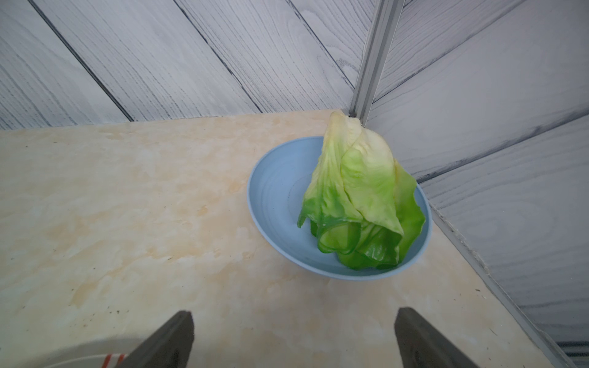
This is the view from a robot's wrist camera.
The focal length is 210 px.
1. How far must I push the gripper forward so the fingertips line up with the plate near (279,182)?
15.7 cm
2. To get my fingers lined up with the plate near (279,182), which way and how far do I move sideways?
left: 1.6 cm
